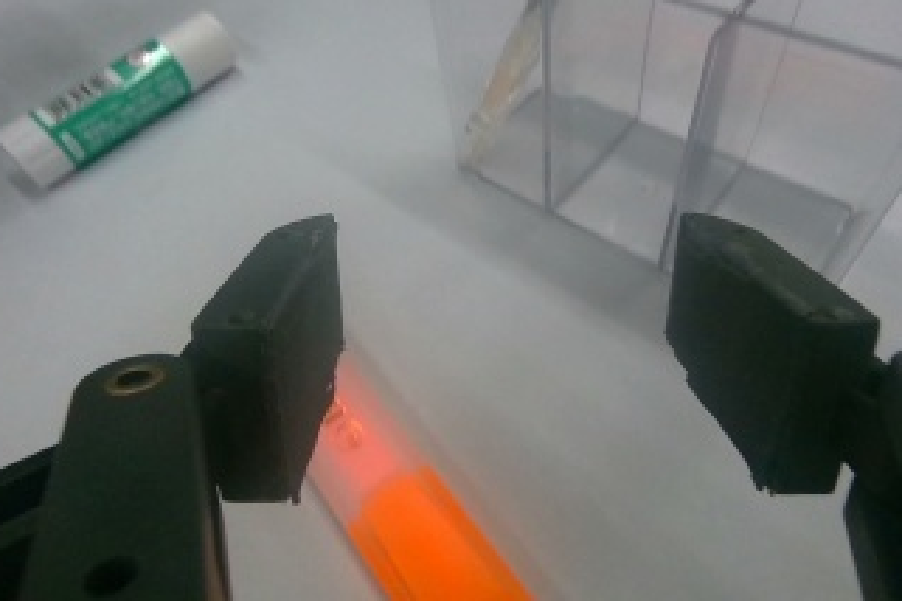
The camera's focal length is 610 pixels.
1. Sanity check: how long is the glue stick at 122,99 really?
0.095 m
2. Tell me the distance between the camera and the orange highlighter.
0.131 m
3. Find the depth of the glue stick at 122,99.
0.240 m
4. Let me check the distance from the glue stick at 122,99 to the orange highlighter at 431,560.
0.212 m
